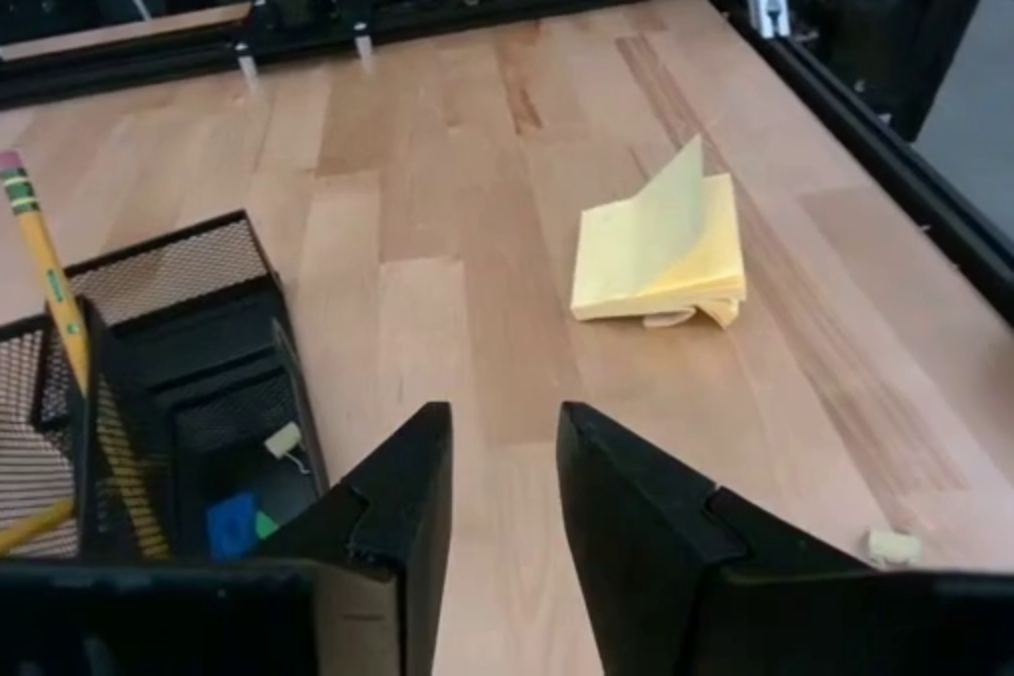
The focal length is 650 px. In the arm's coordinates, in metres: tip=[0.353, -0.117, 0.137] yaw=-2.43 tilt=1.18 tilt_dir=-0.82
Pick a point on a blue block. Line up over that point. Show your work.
Blue block: at (235, 523)
Spot straight below the gripper: below the image
Gap right in the image ≈ -0.107 m
Gap up in the image ≈ 0.071 m
Image right, in the arm's axes = (cos(yaw), sin(yaw)) = (cos(-2.43), sin(-2.43)) = (-0.757, -0.653)
Image up, in the arm's axes = (-sin(yaw), cos(yaw)) = (0.653, -0.757)
Move = gap right × image right + gap up × image up = -0.107 × (-0.757, -0.653) + 0.071 × (0.653, -0.757) = (0.127, 0.016) m
Goal = tip + move = (0.353, -0.117) + (0.127, 0.016) = (0.480, -0.101) m
Distance to move = √(0.127² + 0.016²) = 0.128 m
Lined up to begin with (within 0.02 m)? 0.128 ≥ 0.02, so no
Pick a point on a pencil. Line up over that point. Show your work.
Pencil: at (37, 237)
Spot straight below the gripper: below the image
Gap right in the image ≈ -0.142 m
Gap up in the image ≈ 0.107 m
Image right, in the arm's axes = (cos(yaw), sin(yaw)) = (cos(-2.43), sin(-2.43)) = (-0.757, -0.653)
Image up, in the arm's axes = (-sin(yaw), cos(yaw)) = (0.653, -0.757)
Move = gap right × image right + gap up × image up = -0.142 × (-0.757, -0.653) + 0.107 × (0.653, -0.757) = (0.177, 0.012) m
Goal = tip + move = (0.353, -0.117) + (0.177, 0.012) = (0.530, -0.105) m
Distance to move = √(0.177² + 0.012²) = 0.177 m
Lined up to begin with (within 0.02 m)? 0.177 ≥ 0.02, so no
